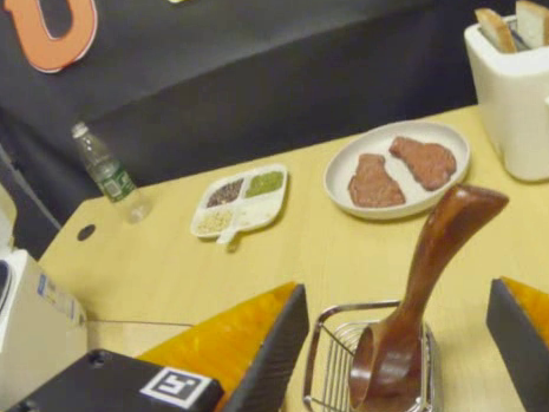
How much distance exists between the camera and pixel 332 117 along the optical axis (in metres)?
0.698

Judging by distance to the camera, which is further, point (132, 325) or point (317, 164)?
point (317, 164)

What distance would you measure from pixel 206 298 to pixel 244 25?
52.4 centimetres

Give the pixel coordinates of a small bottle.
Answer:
[106, 169]

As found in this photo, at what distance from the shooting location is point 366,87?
64.7 cm

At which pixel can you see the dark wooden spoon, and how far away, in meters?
(420, 287), 0.178 meters

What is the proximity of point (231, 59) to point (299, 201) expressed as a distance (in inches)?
13.84

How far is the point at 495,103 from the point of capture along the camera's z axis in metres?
0.329

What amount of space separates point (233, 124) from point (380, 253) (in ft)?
1.569

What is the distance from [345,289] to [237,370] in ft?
0.926

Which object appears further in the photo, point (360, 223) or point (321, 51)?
point (321, 51)

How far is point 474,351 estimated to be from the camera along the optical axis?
0.245 meters

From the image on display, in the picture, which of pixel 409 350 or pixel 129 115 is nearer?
pixel 409 350

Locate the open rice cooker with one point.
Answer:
[7, 299]

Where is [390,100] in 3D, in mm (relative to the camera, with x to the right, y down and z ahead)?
(212, -221, 654)

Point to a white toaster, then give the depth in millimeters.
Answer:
(538,92), 266 millimeters

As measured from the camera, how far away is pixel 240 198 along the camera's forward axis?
1.913 ft

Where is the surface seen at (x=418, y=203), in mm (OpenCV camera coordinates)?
(154, -1, 388)

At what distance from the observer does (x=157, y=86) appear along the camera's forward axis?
73.4 cm

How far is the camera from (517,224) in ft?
1.033

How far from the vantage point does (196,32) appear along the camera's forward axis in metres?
0.652
